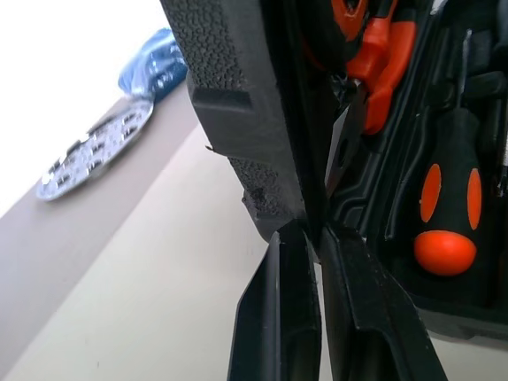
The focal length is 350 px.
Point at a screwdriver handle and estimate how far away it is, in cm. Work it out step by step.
Location: (451, 192)
Edge pixels: (423, 187), (480, 195)
Size in pixels = √((480 - 423)² + (195 - 187)²) = 58 px
Real size ≈ 2.0 cm
Depth = focal length · real size / size in pixels = 350 · 2.0 / 58 = 12.1 cm
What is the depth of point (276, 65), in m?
0.065
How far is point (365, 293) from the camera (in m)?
0.066
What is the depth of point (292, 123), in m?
0.074
